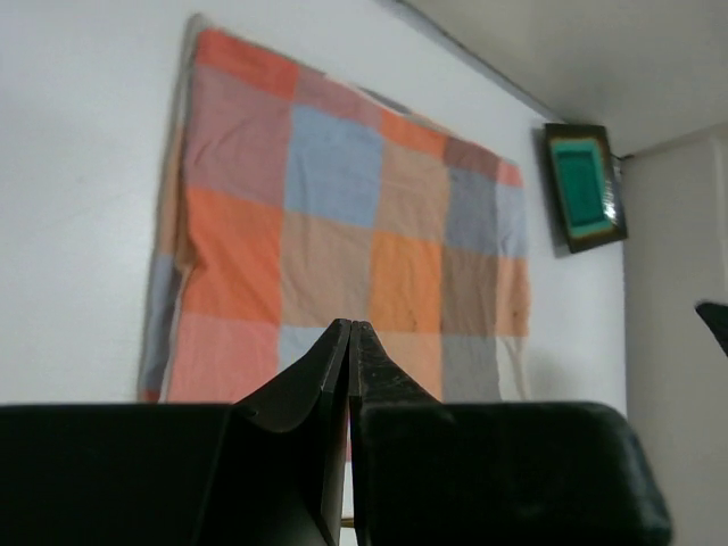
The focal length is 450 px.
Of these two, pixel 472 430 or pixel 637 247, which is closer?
pixel 472 430

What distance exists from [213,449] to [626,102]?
34.55 inches

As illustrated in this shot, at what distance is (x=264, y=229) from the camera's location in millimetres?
382

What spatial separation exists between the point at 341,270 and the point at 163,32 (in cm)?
24.9

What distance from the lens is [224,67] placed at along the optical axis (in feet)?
1.212

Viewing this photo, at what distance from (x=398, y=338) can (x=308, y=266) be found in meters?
0.127

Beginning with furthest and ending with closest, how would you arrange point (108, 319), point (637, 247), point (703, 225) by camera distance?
1. point (637, 247)
2. point (703, 225)
3. point (108, 319)

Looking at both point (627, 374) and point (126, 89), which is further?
point (627, 374)

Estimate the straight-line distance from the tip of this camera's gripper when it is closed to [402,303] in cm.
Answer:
32.7

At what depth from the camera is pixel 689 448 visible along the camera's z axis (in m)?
0.738

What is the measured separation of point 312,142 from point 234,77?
0.085m

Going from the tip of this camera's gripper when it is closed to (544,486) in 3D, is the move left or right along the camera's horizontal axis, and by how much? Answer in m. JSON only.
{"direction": "right", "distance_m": 0.018}

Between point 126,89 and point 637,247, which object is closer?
point 126,89

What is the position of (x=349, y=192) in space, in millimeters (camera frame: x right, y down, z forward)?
(-17, -85, 439)

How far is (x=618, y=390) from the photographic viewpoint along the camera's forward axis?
0.764 meters

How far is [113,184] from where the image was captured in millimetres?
322

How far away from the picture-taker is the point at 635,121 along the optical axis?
778 mm

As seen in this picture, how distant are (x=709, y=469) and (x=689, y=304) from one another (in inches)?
10.68

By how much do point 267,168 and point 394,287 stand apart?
0.175m

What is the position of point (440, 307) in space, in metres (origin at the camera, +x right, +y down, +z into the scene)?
(0.084, 0.032, 0.507)

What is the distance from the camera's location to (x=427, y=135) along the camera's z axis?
515mm

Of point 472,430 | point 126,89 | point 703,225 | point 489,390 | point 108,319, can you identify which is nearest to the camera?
point 472,430

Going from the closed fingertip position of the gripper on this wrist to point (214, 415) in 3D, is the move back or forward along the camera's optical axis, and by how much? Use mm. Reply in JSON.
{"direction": "back", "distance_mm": 116}

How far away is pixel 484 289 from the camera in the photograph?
0.553m

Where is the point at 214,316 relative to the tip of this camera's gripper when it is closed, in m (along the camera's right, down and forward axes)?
(-0.113, 0.013, 0.195)

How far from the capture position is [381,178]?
46.3 centimetres

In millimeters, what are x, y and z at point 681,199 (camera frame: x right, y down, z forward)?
(583, -148, 816)
